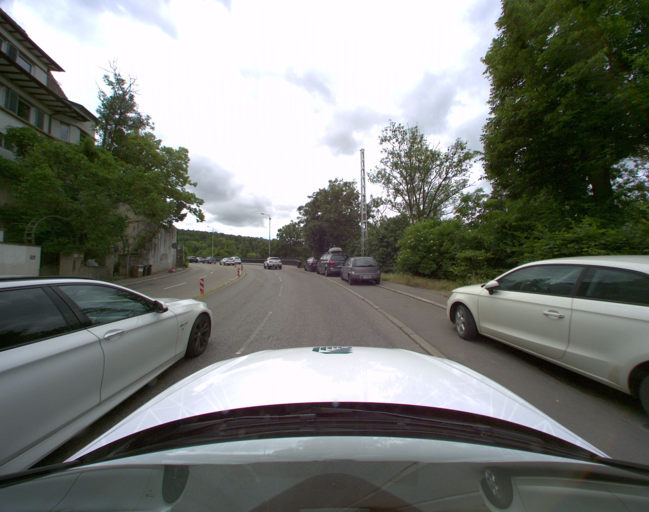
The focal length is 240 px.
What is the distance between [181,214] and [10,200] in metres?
18.3

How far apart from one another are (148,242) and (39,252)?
33.2 ft

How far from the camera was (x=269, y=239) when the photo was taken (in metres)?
51.1

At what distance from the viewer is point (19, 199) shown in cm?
1338

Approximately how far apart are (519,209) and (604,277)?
1023cm

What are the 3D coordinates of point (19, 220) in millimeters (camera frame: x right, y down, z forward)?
(-17031, -1835, 13363)

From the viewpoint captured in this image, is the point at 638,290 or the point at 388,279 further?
the point at 388,279

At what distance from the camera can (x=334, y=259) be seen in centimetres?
1761

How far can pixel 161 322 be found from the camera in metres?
3.00

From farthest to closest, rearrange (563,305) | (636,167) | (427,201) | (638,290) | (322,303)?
(427,201) > (636,167) > (322,303) > (563,305) > (638,290)

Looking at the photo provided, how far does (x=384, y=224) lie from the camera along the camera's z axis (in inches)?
640

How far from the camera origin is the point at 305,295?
31.4ft

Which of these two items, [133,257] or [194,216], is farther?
[194,216]

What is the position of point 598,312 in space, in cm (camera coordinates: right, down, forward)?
(259, 55, 234)

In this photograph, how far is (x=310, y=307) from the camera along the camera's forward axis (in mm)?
7313

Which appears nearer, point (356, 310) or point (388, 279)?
point (356, 310)

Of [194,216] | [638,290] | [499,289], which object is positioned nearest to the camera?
[638,290]

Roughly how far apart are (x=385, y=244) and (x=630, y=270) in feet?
43.8

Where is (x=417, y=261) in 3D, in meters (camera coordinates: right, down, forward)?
(4.40, 0.32, 12.14)

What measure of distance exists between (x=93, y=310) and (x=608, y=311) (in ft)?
15.8

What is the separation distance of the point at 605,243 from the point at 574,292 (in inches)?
99.1

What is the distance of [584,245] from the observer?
14.2 ft

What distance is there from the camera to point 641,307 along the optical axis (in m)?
2.09
